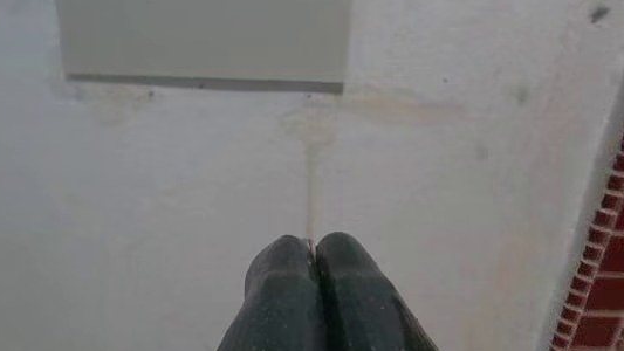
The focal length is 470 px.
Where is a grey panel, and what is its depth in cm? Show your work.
Position in the image: (204, 13)
Opposite edges: (59, 23), (349, 23)
Size in the image = 349 − 59 = 290 px
True size ≈ 28.0 cm
Distance from the camera = focal length × true size / size in the image = 470 × 28.0 / 290 = 45.4 cm
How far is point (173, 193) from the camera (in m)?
0.517
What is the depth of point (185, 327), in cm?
58.7
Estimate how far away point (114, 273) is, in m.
0.567
